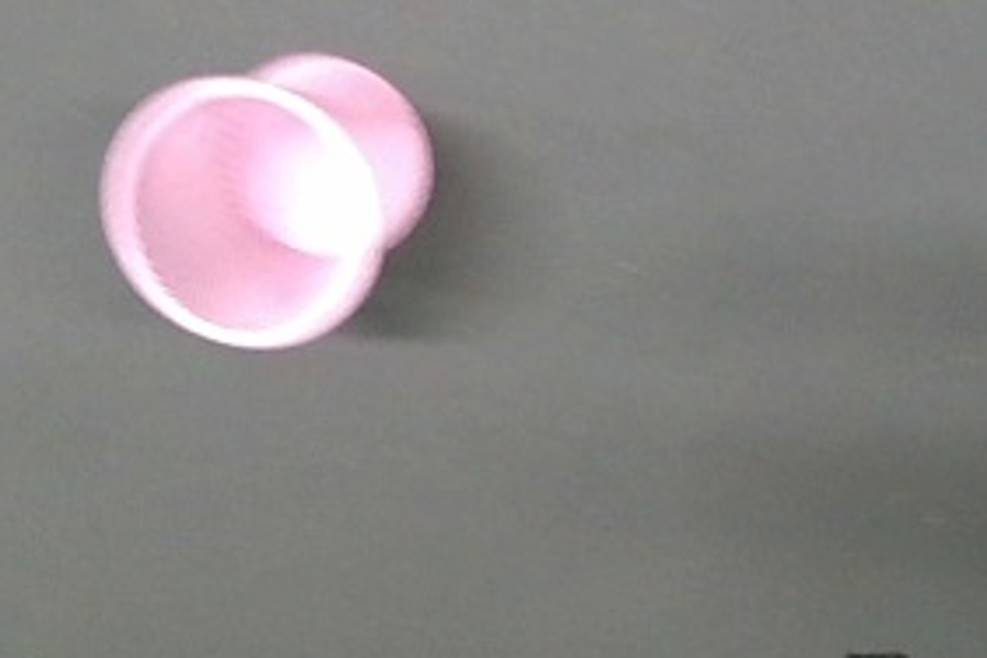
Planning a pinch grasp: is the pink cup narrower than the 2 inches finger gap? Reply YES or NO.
NO.
